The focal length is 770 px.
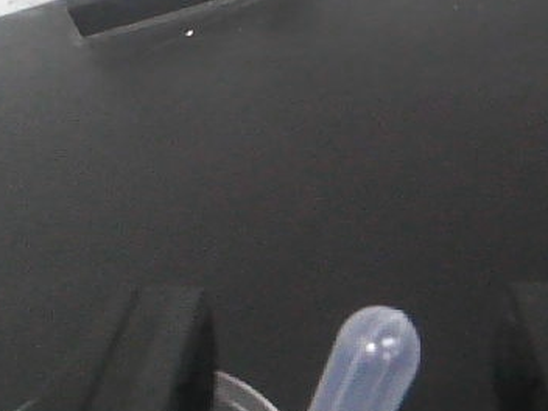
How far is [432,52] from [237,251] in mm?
151

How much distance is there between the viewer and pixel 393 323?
0.106m

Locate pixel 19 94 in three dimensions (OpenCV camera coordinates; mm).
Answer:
(-160, -71, 503)

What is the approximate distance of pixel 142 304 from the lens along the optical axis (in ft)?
0.352

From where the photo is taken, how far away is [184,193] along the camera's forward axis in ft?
1.201

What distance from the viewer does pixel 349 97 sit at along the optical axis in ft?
1.247

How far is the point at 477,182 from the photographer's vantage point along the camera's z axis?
0.997 feet

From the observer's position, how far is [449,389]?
9.36 inches

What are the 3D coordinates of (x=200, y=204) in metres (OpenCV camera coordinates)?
(-0.033, -0.001, 0.356)

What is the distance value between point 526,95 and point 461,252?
0.319 feet

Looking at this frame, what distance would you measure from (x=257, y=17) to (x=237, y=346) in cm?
25.4

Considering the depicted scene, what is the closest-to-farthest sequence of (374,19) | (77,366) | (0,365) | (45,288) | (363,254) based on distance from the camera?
(77,366)
(363,254)
(0,365)
(45,288)
(374,19)

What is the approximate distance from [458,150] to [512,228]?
0.055 metres

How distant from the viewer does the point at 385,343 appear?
102mm

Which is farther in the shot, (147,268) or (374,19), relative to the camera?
(374,19)

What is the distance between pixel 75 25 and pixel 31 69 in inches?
1.64

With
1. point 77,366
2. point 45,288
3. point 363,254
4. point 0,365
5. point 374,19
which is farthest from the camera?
point 374,19

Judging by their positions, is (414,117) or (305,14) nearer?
(414,117)

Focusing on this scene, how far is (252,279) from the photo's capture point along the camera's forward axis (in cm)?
30.9

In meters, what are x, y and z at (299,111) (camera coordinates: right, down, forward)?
(0.013, -0.048, 0.386)

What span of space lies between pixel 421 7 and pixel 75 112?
0.691 ft

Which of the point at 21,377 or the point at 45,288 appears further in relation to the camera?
the point at 45,288

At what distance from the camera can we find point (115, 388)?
9.4cm
